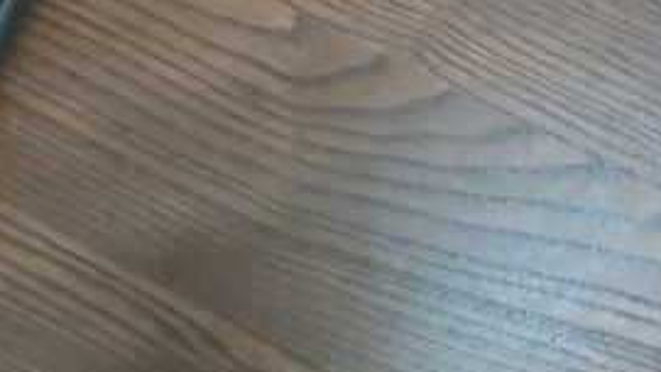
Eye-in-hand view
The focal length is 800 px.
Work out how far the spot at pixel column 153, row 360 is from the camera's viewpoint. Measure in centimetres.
Estimated at 31.4 cm.
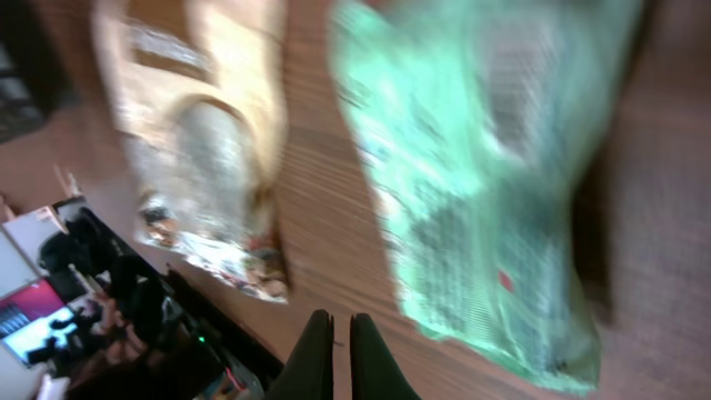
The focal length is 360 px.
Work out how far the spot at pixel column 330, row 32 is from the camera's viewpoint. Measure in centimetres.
Estimated at 14.2 cm.
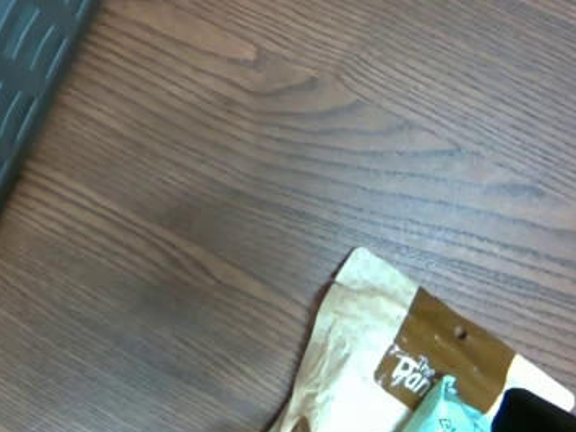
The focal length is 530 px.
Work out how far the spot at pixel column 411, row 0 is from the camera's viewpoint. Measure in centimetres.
Estimated at 32.3 cm.
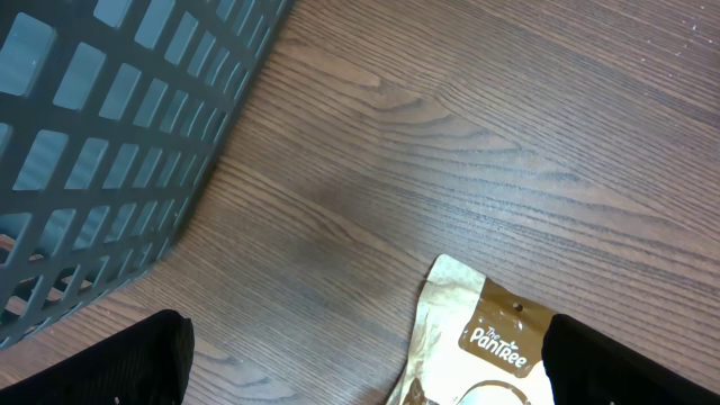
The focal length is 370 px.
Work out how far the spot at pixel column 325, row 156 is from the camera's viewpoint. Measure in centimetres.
Estimated at 32.1 cm.
